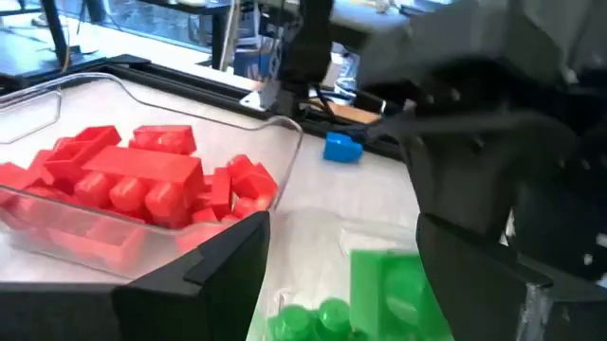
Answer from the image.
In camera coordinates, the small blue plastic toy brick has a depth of 47.4 centimeters.
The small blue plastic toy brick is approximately 5.7 centimeters in width.
